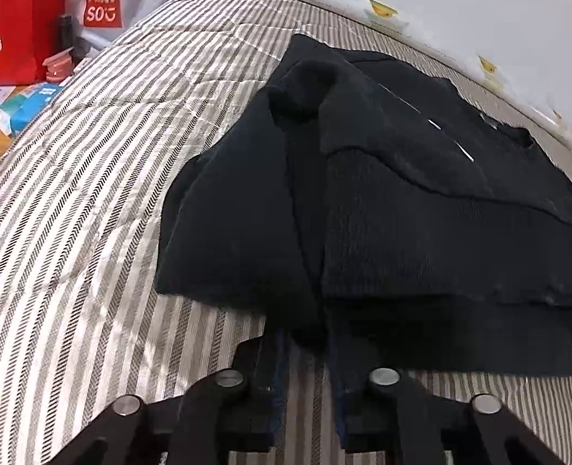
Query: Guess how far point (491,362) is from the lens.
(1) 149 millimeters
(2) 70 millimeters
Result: (1)
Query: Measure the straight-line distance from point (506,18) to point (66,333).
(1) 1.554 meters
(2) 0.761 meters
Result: (2)
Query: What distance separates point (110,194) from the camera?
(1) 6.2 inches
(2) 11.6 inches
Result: (1)
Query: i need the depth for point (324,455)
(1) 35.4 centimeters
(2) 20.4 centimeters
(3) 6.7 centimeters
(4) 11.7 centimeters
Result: (4)
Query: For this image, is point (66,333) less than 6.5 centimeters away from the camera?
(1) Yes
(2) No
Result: (2)
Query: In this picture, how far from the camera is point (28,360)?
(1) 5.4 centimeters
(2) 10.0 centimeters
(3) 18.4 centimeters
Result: (2)
